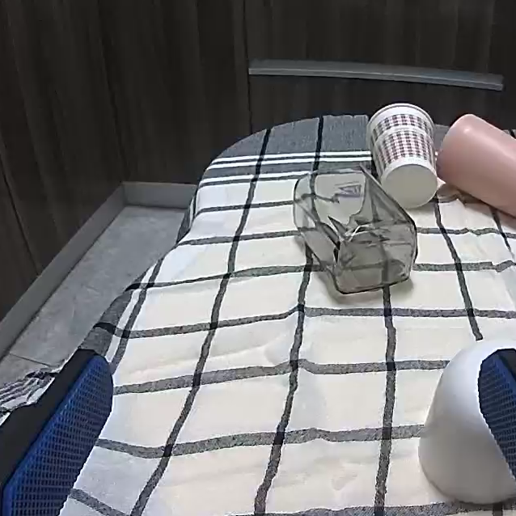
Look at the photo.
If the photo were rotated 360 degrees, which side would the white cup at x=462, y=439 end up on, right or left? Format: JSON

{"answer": "right"}

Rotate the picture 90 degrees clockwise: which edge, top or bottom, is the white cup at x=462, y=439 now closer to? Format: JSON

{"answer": "bottom"}

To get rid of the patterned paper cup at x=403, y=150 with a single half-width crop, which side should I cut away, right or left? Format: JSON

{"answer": "right"}

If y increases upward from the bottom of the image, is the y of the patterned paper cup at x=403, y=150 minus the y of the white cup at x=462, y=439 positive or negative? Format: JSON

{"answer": "positive"}

